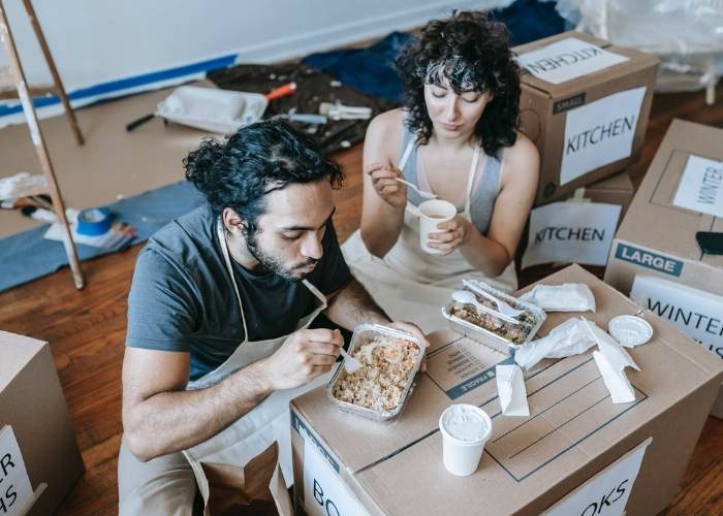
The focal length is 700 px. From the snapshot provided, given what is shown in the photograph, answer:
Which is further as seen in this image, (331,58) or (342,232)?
(331,58)

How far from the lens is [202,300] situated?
1306 millimetres

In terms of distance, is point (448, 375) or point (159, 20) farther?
point (159, 20)

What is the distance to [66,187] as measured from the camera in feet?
8.99

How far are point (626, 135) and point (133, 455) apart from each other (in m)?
1.69

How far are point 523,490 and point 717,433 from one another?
3.39 feet

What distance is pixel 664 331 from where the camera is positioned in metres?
1.34

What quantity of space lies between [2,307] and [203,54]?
69.3 inches

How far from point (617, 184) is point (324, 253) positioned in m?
1.13

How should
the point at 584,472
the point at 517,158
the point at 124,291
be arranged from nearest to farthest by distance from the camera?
the point at 584,472 → the point at 517,158 → the point at 124,291

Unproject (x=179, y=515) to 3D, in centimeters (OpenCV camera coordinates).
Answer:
(-35, 49, 132)

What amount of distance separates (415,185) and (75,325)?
1162mm

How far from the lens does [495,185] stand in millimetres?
1759

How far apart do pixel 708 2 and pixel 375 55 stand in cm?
158

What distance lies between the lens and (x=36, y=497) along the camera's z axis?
152cm

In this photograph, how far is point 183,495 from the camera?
1.36 metres

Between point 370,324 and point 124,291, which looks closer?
point 370,324

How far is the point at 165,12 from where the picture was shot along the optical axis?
3225mm

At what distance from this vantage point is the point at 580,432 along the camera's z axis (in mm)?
1148

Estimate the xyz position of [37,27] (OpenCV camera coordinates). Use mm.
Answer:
(-1185, -844, 2549)

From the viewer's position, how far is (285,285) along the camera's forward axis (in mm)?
1444

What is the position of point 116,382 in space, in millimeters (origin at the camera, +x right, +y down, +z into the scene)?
(-695, 353, 1974)

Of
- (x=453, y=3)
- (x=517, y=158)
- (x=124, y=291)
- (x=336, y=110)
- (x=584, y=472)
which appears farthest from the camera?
(x=453, y=3)
